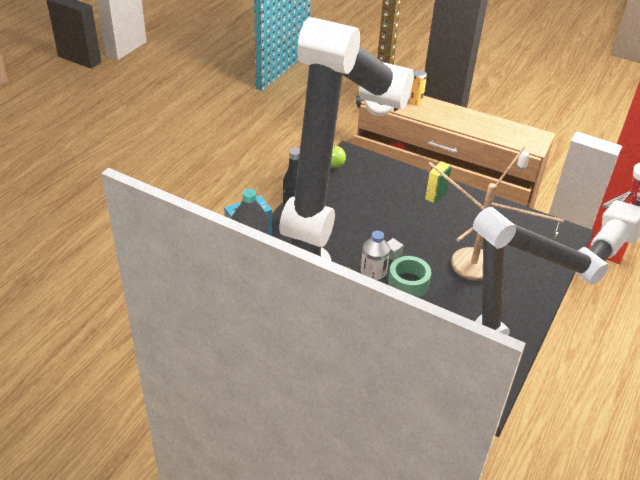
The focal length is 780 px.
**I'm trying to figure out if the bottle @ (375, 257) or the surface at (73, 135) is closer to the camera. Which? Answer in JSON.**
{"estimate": "bottle @ (375, 257)"}

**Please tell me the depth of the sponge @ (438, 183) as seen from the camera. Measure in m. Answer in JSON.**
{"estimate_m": 1.96}

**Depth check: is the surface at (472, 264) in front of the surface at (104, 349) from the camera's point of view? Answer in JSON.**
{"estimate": true}

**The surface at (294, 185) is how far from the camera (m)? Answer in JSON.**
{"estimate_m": 2.03}

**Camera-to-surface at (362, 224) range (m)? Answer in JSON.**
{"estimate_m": 2.15}

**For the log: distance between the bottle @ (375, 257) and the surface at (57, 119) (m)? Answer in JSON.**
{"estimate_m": 2.60}

